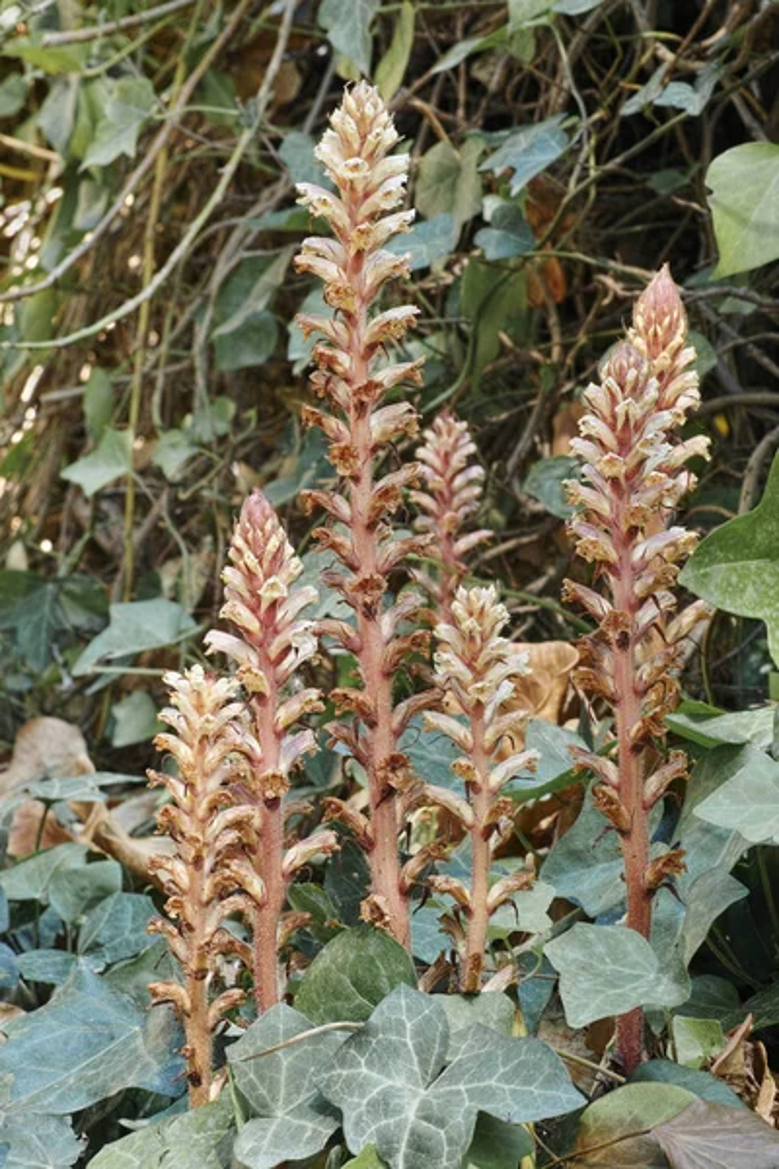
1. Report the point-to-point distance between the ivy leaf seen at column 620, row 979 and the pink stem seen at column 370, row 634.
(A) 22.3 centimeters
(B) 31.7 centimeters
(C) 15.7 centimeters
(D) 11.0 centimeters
C
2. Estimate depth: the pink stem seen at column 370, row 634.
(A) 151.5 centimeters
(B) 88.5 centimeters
B
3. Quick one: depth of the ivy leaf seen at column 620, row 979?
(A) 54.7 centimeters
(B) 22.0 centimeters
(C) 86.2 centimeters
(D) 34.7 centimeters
C
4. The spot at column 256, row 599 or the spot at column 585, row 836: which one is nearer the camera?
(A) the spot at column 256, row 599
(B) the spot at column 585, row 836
A
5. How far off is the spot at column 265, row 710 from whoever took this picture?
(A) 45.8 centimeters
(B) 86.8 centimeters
B
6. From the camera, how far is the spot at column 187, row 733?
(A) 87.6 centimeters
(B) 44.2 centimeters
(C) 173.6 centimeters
A
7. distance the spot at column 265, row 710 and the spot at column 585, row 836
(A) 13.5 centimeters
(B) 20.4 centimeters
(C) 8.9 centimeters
B
